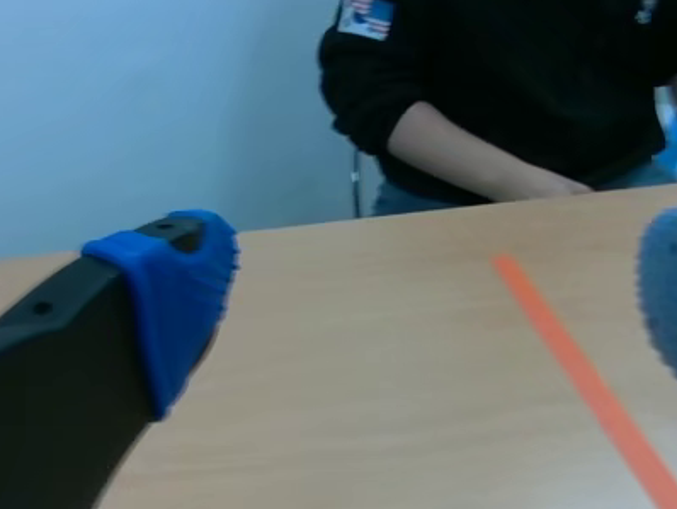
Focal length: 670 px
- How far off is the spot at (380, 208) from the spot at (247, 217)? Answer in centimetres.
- Roughly 21.5 cm in a straight line.
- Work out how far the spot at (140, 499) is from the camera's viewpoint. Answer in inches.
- I'd estimate 14.7 in.
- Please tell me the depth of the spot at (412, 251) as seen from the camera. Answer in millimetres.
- It's roughly 582 mm from the lens.
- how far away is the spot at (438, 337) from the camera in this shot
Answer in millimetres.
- About 478 mm from the camera.
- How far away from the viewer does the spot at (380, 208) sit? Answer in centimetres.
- Around 103.2 cm.
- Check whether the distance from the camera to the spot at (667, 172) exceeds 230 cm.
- no
